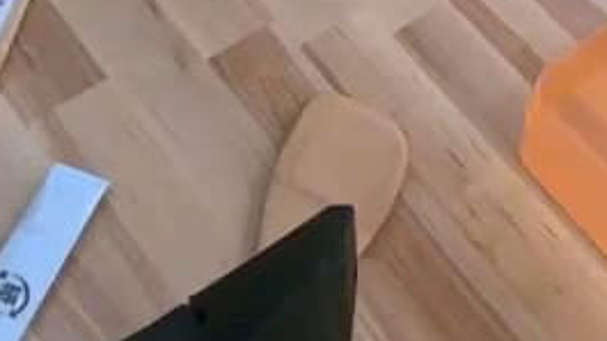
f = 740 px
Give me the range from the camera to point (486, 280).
0.364 metres.
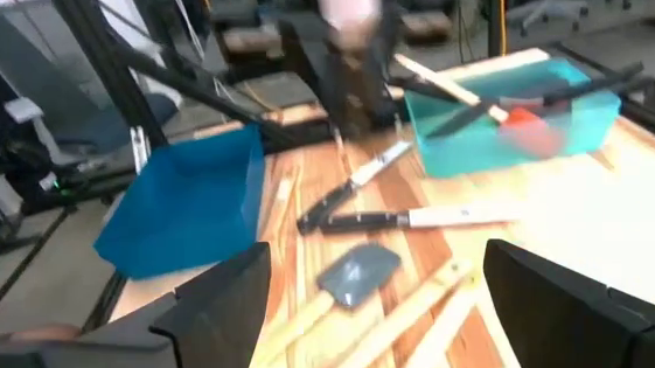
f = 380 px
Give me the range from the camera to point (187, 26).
3.383 metres.
